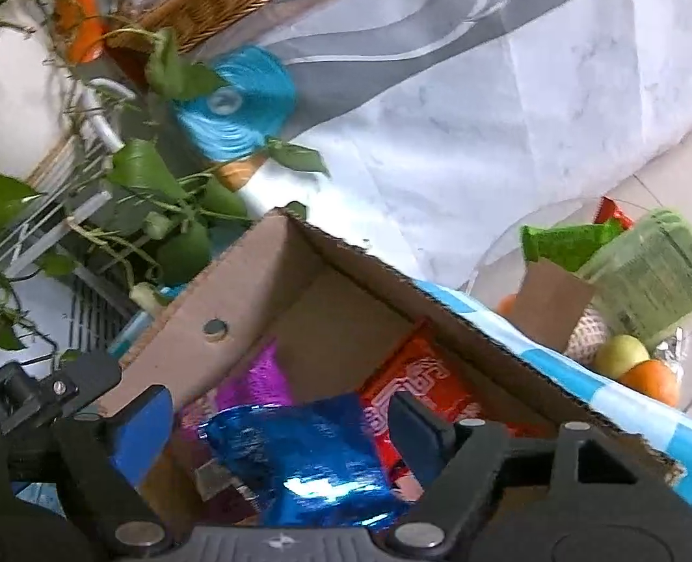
Prompt: the depth at pixel column 620, row 472?
Response: 7.0 cm

Prompt: Next, the distance between pixel column 313, row 382 and pixel column 620, row 472.
Response: 25.9 cm

Prompt: What's farther from the viewpoint: pixel column 235, row 538 or pixel column 136, row 32?
Response: pixel column 136, row 32

Prompt: Is pixel column 441, row 430 farther from the camera than pixel column 204, row 466?
Response: nope

Prompt: How far is pixel column 313, row 382 from where the picture was taken?
Response: 31.7 cm

Prompt: distance from camera to pixel column 533, row 24?
Response: 39.7 cm

